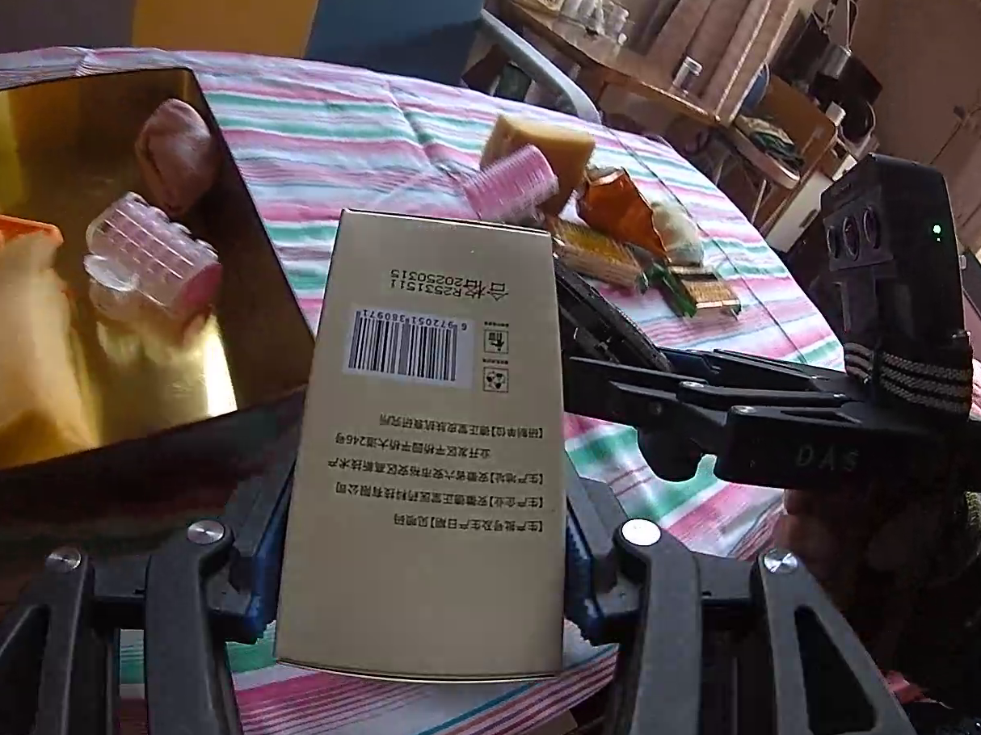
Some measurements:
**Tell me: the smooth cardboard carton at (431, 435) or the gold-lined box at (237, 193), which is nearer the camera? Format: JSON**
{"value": "smooth cardboard carton"}

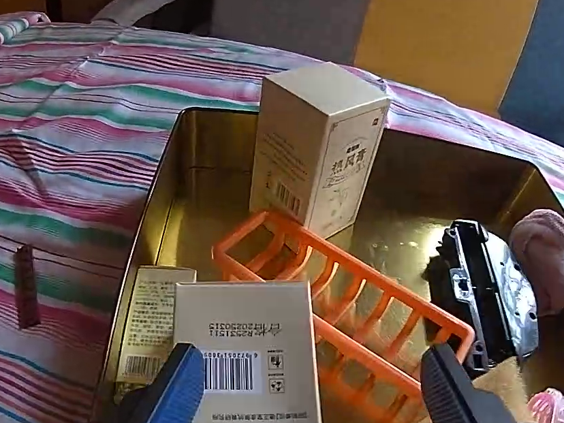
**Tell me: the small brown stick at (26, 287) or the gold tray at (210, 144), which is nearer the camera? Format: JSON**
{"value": "small brown stick"}

